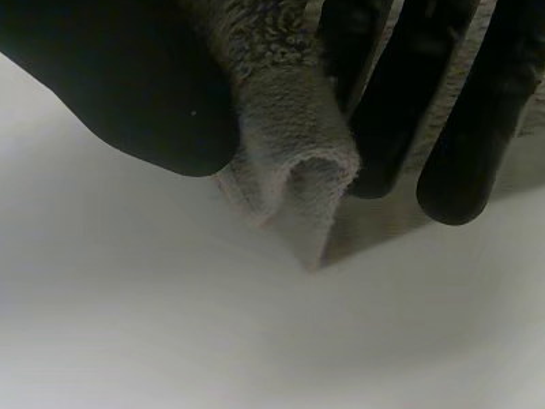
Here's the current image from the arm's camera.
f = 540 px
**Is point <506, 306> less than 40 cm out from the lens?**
yes

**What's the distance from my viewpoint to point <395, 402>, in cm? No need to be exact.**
24 cm

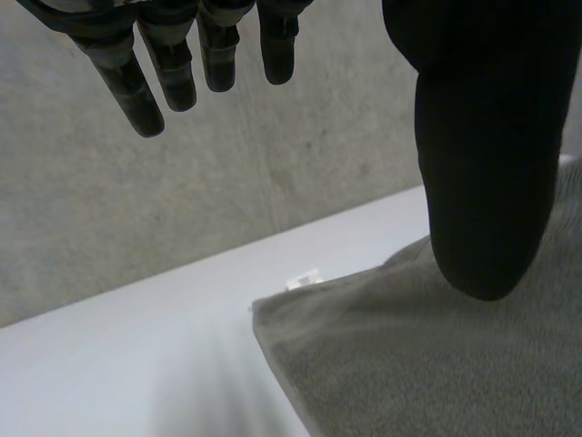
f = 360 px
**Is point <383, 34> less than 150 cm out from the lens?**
yes

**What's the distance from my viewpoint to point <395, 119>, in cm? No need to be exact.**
75 cm

